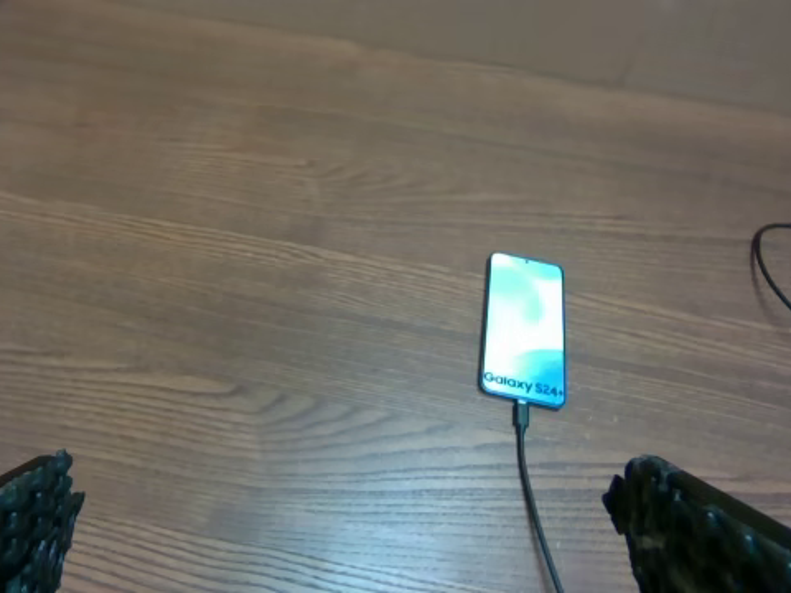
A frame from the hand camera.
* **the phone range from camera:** 498 mm.
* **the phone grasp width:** 77 mm.
